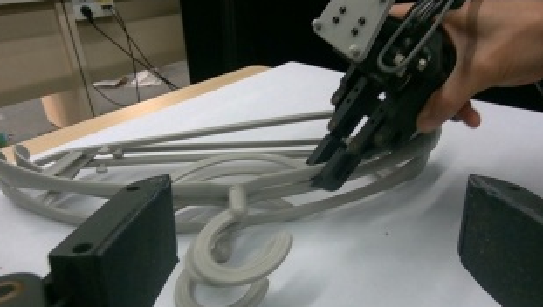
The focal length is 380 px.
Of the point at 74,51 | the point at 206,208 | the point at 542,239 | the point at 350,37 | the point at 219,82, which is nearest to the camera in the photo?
the point at 542,239

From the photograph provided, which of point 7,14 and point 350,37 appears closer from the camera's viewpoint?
point 350,37

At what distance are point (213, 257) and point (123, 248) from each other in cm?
20.6

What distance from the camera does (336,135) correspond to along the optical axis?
30.8 centimetres

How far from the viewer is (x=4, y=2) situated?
1.343 meters

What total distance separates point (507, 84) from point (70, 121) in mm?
1976

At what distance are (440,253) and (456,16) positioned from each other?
175mm

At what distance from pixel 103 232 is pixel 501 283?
0.282 feet

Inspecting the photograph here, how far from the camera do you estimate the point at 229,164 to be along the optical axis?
37.5cm

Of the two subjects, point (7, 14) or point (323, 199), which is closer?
point (323, 199)

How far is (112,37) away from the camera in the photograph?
1.626 meters

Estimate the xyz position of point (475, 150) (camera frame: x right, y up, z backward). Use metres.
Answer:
(0.232, 0.003, -0.420)

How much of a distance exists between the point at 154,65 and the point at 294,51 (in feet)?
2.437

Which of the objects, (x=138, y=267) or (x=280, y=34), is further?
(x=280, y=34)

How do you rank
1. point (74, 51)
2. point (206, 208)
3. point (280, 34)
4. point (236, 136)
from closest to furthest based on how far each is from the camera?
point (206, 208) → point (236, 136) → point (280, 34) → point (74, 51)

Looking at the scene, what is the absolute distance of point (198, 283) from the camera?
26.1 centimetres

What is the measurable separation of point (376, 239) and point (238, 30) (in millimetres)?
1274

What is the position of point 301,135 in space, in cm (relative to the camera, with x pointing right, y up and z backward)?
(3.6, 2.2, -45.9)

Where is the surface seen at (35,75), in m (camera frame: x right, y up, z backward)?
(-0.918, 0.302, -1.526)

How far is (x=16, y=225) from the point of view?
1.054 feet

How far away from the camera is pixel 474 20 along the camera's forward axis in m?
0.260

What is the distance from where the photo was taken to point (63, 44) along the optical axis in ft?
5.037

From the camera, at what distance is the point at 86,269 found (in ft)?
0.215
